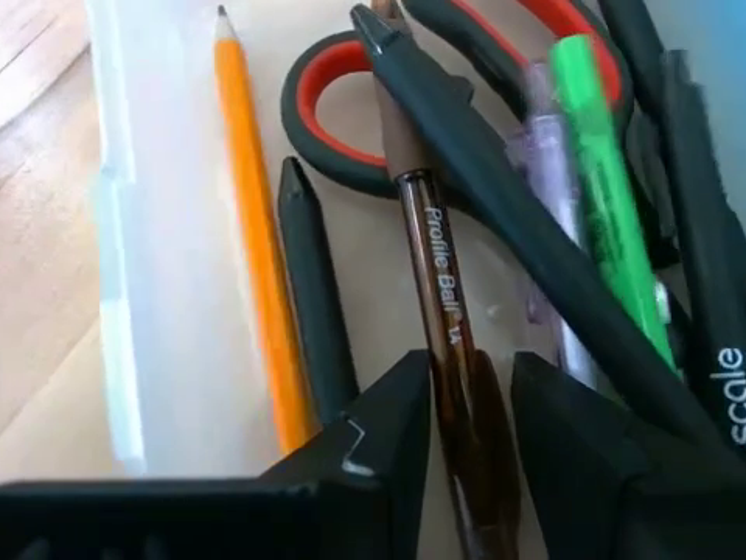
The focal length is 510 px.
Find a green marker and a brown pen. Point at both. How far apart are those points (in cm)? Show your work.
Green marker: at (614, 235), depth: about 10.8 cm
Brown pen: at (473, 420), depth: about 10.2 cm
Offset across the image: about 4.9 cm
Depth offset = 10.8 - 10.2 = 0.6 cm
Distance = sqrt(offset across the image^2 + depth offset^2) = sqrt(4.9^2 + 0.6^2) = 4.9 cm
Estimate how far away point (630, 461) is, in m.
0.06
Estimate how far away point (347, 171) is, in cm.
12.7
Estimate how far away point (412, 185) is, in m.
0.12
